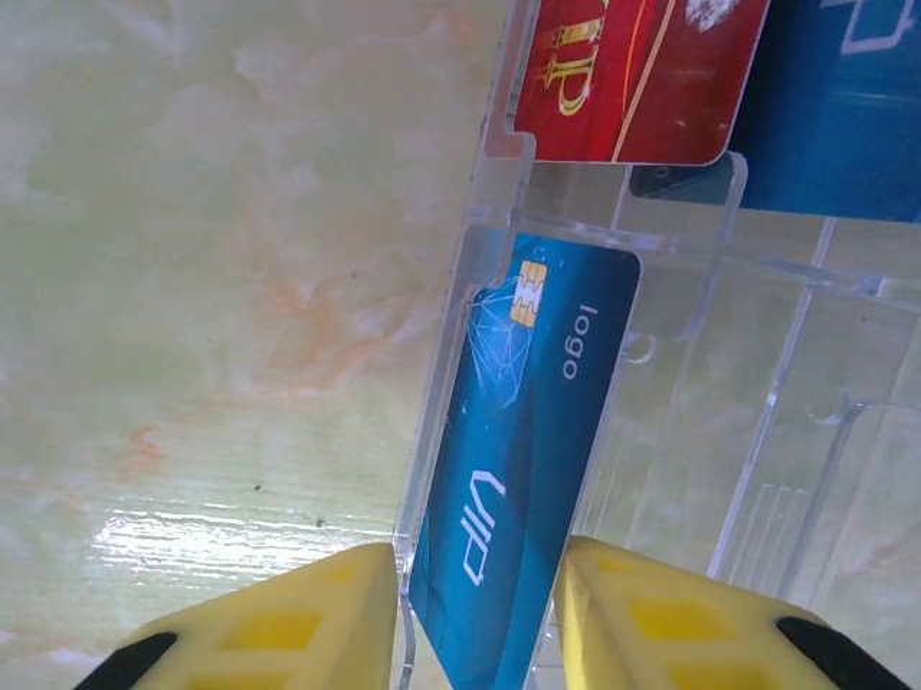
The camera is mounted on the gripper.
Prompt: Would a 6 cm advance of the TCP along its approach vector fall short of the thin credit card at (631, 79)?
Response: no

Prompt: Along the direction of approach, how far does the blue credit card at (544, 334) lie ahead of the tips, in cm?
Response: approx. 1.6 cm

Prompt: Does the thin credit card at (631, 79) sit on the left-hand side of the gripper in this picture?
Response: no

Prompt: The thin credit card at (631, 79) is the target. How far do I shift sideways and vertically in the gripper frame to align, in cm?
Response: 2.5 cm right; 7.3 cm up

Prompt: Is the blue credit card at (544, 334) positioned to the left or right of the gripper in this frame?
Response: right

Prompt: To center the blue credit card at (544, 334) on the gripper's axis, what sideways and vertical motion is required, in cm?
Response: 1.1 cm right; 3.5 cm up

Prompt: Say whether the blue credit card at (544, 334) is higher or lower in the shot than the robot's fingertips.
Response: higher

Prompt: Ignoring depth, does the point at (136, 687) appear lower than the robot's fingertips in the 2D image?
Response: yes

